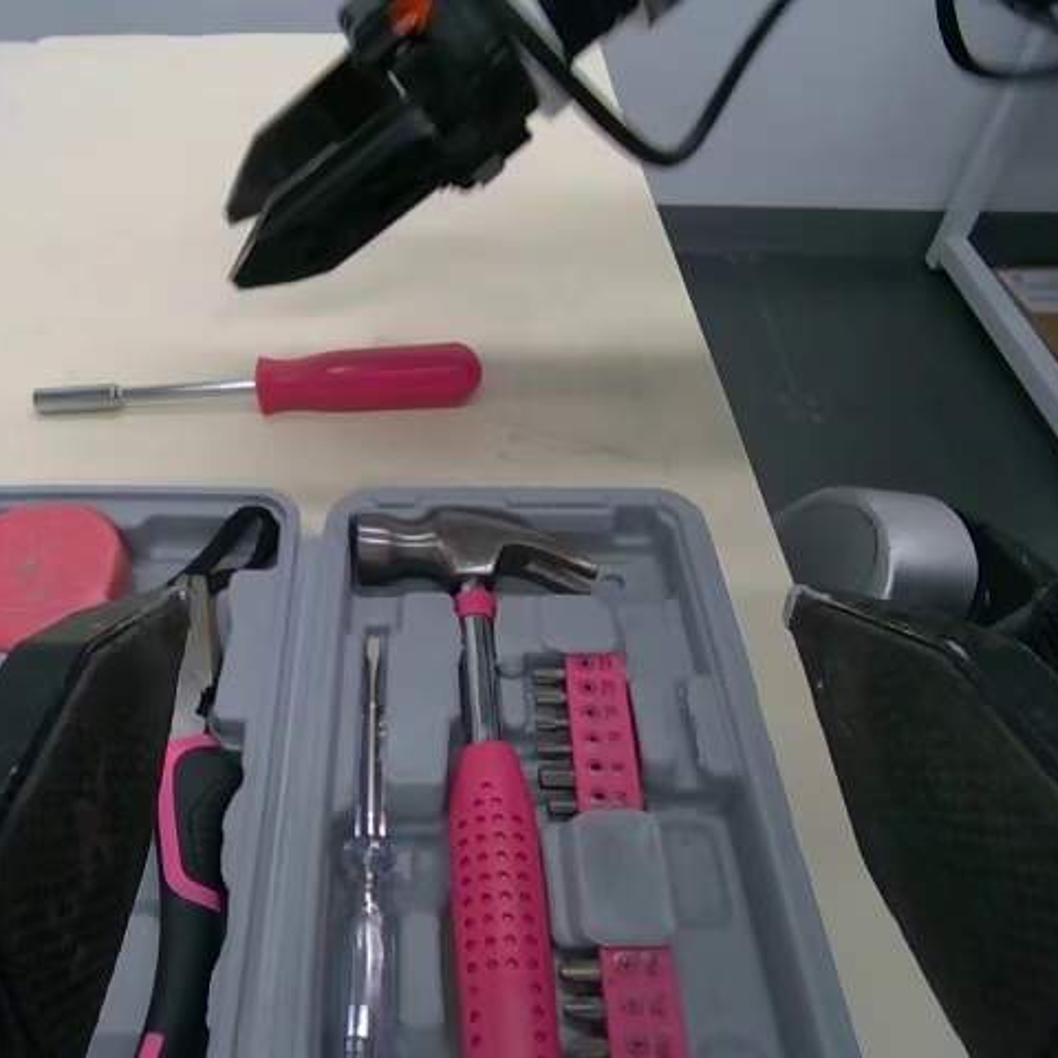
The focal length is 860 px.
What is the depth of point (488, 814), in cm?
20.6
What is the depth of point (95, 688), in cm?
7.2
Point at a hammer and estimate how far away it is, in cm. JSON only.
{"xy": [455, 549], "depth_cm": 26.2}
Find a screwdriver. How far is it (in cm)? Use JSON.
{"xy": [402, 375], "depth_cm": 32.7}
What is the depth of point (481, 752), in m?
0.218
